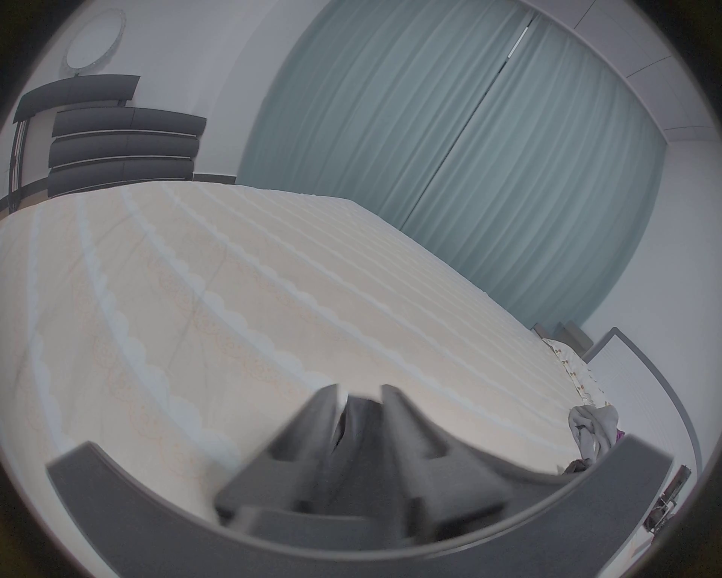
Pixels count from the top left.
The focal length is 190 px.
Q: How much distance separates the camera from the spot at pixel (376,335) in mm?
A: 224 mm
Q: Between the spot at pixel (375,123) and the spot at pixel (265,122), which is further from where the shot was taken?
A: the spot at pixel (265,122)
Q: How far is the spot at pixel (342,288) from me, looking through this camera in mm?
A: 268 mm
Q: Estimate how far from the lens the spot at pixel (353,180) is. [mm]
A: 1290 mm
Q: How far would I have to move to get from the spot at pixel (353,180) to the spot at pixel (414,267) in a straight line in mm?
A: 1038 mm
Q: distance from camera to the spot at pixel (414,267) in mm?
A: 566 mm
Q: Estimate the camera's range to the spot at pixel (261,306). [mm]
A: 172 mm
